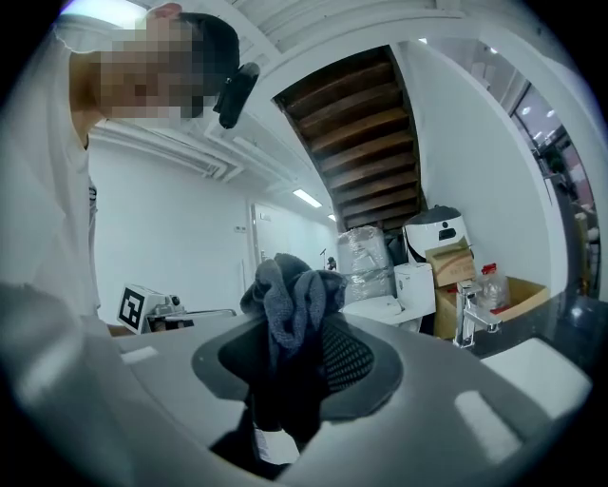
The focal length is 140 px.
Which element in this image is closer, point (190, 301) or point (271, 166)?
point (190, 301)

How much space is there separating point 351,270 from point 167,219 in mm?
2077

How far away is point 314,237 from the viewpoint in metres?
4.217

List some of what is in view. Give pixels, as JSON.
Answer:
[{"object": "faucet", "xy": [465, 320]}, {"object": "bunched dark grey cloth", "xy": [288, 295]}]

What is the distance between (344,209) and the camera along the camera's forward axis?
7.244 ft

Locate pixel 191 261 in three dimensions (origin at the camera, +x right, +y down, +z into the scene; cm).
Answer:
(-128.9, 24.5, 143.9)

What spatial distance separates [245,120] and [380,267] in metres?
2.170

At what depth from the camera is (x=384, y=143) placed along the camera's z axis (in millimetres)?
1297

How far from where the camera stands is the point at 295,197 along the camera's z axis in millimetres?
3783

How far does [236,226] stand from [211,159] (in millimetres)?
1013

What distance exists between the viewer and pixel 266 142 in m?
1.763

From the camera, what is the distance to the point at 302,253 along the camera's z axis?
3446mm

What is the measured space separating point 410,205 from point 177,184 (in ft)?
10.790

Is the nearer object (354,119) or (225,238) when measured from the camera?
(354,119)

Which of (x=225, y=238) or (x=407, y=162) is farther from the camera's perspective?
(x=225, y=238)

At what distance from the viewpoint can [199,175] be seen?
1677 millimetres

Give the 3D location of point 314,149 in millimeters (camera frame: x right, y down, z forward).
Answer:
(155, -1039, 1492)

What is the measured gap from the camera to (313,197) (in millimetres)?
3190
